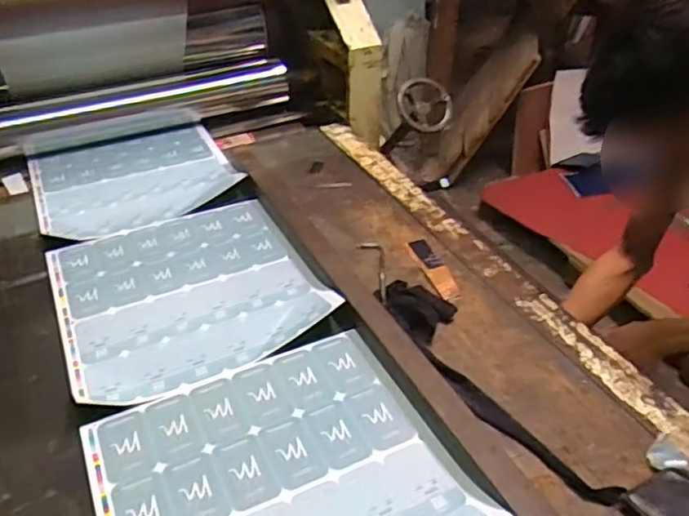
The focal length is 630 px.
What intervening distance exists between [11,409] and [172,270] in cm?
30.9

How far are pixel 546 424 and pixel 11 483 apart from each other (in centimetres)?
60.0

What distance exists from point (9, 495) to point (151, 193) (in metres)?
0.63

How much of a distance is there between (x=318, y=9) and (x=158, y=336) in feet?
3.24

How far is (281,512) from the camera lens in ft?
2.11

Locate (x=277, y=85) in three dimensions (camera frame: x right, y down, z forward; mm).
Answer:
(-156, -399, 1458)

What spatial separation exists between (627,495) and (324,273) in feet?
1.55

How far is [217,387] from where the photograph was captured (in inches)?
30.94

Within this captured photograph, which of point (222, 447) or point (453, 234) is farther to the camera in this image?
point (453, 234)

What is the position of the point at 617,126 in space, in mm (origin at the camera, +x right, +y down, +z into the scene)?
(455, -219, 1049)

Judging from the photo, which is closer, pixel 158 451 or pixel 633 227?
pixel 158 451

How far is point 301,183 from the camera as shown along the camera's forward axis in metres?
1.18

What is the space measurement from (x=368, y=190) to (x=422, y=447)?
0.58 metres

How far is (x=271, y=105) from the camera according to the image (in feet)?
4.84

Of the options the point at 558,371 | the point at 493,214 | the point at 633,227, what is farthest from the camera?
the point at 493,214

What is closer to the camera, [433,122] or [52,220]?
[52,220]

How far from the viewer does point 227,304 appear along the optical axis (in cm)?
91.5

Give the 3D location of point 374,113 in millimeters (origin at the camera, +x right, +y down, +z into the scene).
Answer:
(67, -324, 1419)

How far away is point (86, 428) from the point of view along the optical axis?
0.74 m

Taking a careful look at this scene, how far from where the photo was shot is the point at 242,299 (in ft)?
3.04

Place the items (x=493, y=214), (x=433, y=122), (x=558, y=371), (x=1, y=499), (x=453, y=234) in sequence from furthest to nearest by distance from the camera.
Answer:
(x=493, y=214) > (x=433, y=122) > (x=453, y=234) > (x=558, y=371) > (x=1, y=499)

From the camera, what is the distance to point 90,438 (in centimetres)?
72.8

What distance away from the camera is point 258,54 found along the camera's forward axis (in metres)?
1.48
